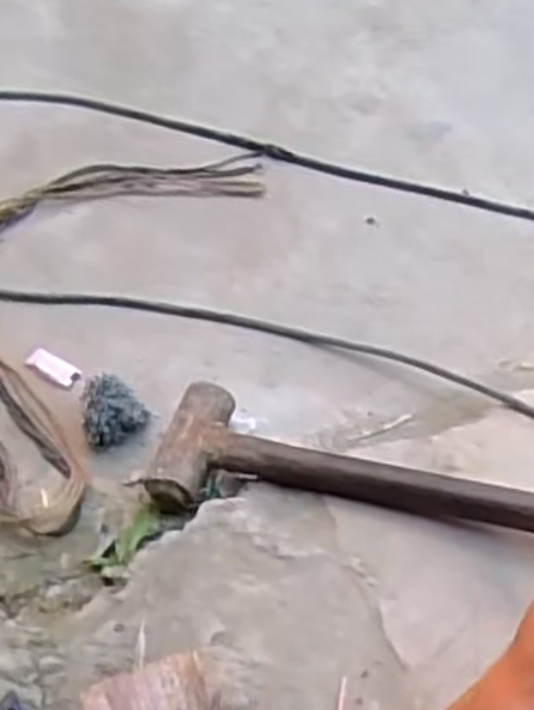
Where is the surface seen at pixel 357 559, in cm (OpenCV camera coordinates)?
(6.1, 13.9, 63.0)

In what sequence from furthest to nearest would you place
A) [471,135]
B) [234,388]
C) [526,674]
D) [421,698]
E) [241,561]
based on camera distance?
[471,135], [234,388], [241,561], [421,698], [526,674]

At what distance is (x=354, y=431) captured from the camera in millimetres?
733

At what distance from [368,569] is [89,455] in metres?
0.228

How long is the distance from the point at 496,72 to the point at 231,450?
550 millimetres

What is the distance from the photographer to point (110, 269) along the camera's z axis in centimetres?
82.6

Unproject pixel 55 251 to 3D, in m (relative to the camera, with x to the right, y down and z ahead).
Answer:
(-0.187, -0.091, 0.835)

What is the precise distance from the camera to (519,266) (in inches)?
33.30

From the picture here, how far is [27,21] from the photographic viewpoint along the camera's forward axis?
101.9cm

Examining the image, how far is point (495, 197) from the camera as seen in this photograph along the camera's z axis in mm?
892

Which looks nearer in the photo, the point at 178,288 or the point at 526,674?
the point at 526,674

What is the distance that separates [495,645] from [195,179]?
507mm

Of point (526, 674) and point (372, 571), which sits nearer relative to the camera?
point (526, 674)

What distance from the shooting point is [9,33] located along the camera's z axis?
1.015 metres

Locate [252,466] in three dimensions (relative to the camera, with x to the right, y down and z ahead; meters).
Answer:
(-0.010, 0.081, 0.678)

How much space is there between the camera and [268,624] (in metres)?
0.599

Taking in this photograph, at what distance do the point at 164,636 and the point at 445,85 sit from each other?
0.654 metres

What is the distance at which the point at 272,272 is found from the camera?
0.838 m

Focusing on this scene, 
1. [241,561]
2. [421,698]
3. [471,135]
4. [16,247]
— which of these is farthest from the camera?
[471,135]

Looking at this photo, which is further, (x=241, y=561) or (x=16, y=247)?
(x=16, y=247)

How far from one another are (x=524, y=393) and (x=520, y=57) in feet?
1.470

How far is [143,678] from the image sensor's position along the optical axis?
1.706 ft

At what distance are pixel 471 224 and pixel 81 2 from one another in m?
0.504
